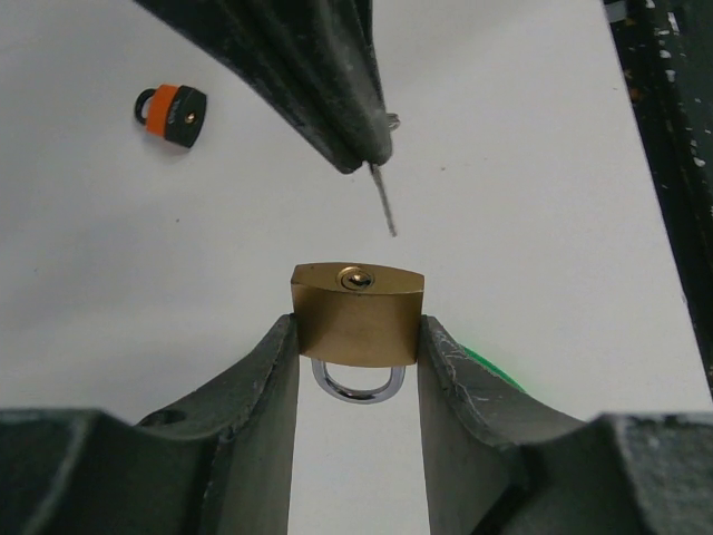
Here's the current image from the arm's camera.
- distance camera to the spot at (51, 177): 46 cm
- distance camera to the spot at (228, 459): 6 cm
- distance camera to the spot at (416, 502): 30 cm
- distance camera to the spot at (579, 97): 29 cm
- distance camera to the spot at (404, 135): 33 cm
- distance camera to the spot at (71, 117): 45 cm
